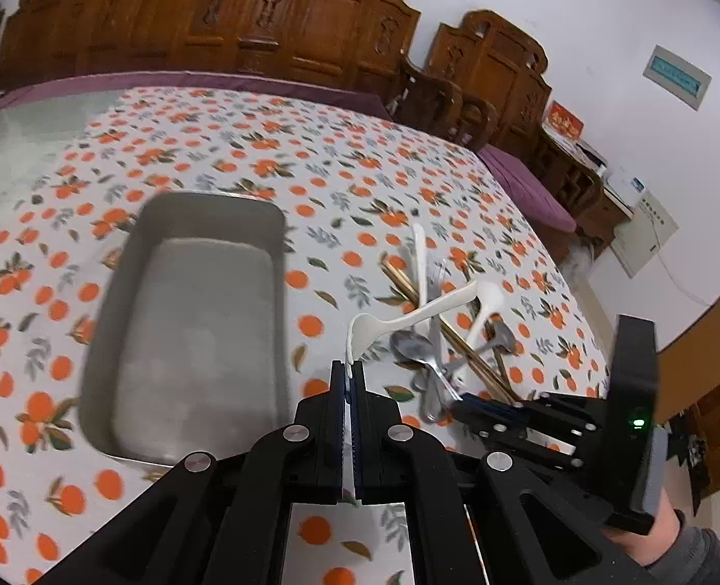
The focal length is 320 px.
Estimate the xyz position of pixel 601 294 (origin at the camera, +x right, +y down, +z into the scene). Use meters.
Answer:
(1.426, 0.010, 1.462)

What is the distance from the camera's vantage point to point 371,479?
0.220 ft

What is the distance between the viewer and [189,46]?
2.662 ft

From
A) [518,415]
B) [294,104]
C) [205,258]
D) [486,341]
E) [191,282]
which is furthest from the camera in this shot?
[294,104]

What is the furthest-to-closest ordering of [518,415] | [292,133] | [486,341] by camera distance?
[292,133], [486,341], [518,415]

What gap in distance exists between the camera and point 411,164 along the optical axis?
0.532 meters

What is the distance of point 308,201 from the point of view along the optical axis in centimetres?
35.9

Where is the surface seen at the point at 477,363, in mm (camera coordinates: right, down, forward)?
(114, 68, 286)

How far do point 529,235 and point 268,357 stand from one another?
1.724ft

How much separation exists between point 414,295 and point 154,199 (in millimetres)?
257

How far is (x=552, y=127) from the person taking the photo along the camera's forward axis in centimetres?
132.4

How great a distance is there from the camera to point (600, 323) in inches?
56.62

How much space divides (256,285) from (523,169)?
4.586 ft

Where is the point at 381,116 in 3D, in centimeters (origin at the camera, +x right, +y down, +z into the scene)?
(8.4, -63.2, 100.8)

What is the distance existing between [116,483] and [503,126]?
5.716 ft

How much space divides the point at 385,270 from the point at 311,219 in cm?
9.9

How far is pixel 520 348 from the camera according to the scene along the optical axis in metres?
0.331

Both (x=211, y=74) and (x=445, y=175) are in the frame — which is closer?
(x=445, y=175)

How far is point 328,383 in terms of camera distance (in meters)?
0.231

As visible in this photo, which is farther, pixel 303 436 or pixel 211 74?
pixel 211 74

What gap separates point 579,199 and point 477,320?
122.9 cm

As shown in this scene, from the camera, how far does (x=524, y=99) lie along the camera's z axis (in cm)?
121.7

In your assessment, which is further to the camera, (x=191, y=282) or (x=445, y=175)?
(x=445, y=175)
